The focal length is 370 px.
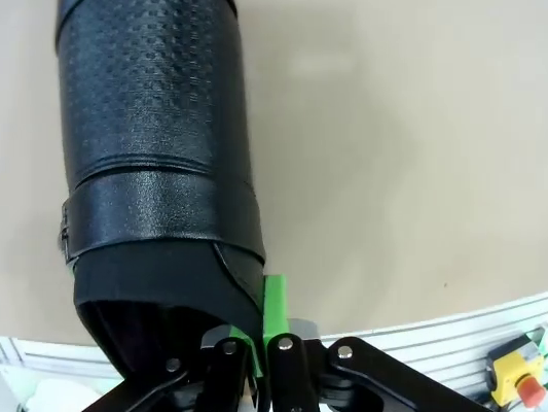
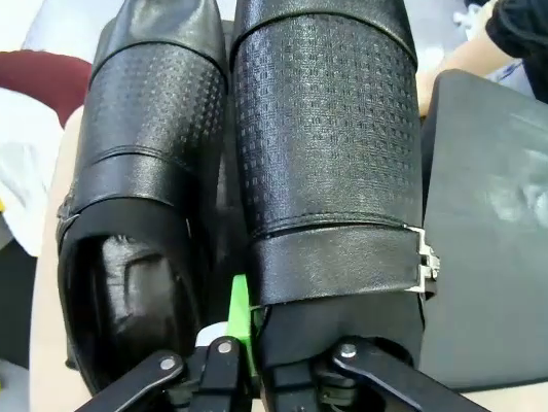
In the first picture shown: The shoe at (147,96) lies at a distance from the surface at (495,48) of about 18.8 centimetres.
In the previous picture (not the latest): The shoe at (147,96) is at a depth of 12.5 centimetres.
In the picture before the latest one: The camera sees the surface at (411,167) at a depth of 20.1 centimetres.
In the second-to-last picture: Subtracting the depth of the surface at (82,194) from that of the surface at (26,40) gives 3.7 centimetres.
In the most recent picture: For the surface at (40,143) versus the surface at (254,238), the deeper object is the surface at (40,143).
